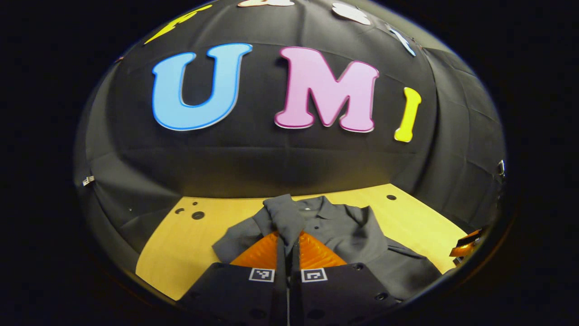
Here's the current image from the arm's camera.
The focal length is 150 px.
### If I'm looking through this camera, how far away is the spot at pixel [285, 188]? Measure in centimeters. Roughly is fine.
55

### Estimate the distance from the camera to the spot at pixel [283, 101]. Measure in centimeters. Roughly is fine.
37

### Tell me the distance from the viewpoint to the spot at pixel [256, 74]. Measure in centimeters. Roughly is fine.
32

